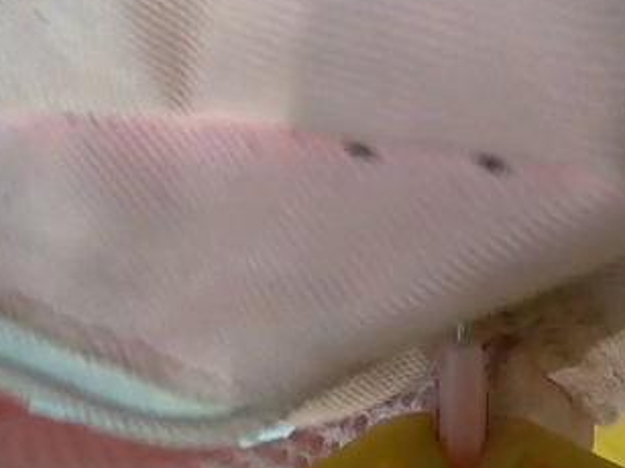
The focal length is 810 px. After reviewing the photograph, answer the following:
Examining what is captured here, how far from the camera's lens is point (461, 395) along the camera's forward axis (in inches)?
3.49

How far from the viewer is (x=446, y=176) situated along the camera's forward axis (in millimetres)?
96

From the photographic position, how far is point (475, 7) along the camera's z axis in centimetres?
8.7

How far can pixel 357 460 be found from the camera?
0.082 m

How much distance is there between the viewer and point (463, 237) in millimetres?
95

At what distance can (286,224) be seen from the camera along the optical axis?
10.1 cm

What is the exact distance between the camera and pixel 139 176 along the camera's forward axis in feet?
0.347

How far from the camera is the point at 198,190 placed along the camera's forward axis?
10.4 centimetres

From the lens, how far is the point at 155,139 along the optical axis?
0.347 feet
